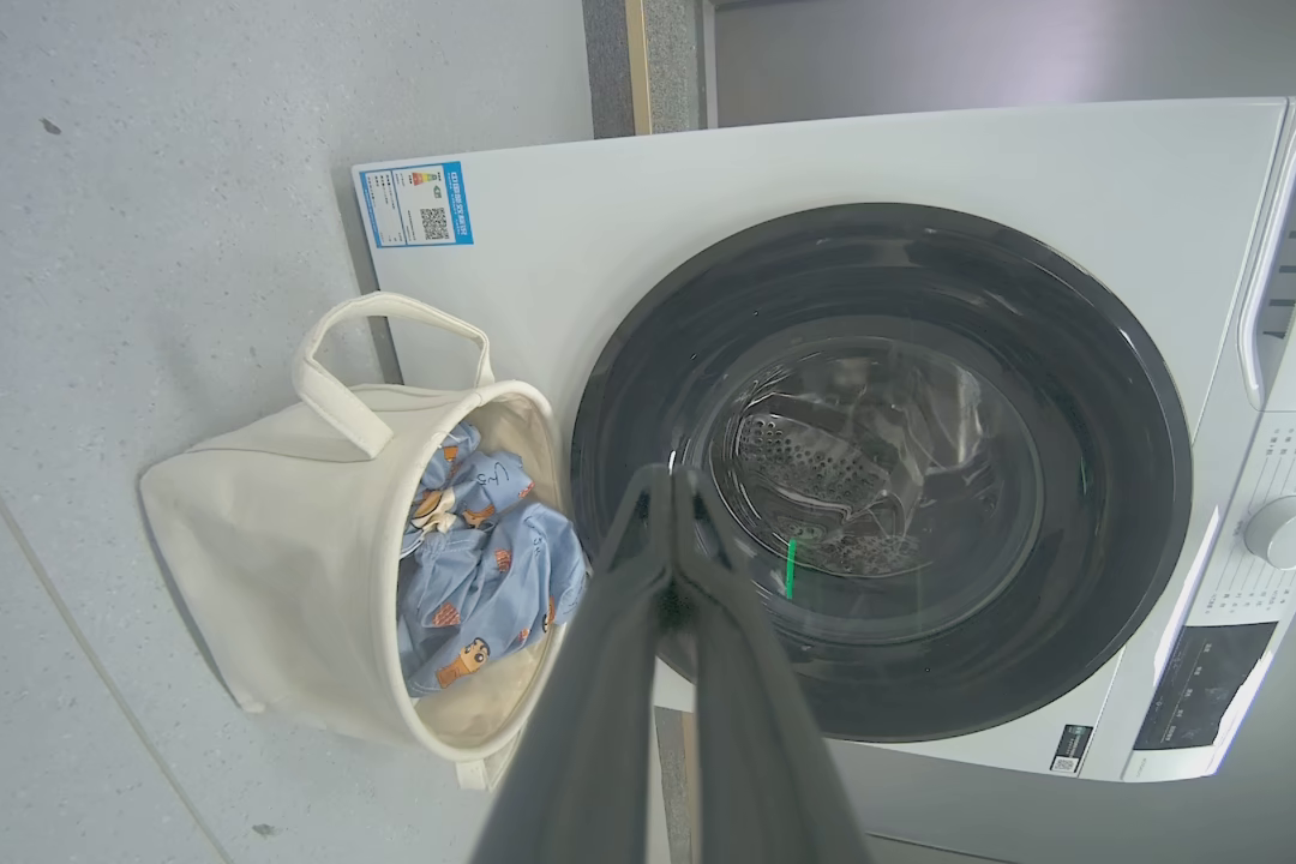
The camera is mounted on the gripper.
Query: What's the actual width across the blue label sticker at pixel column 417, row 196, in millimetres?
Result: 64
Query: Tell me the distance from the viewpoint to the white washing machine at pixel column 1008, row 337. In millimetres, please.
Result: 425
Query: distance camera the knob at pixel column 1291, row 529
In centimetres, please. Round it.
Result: 43
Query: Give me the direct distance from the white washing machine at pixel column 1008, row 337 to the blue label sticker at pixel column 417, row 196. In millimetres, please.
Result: 478
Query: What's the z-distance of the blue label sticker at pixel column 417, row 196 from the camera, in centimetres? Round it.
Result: 49
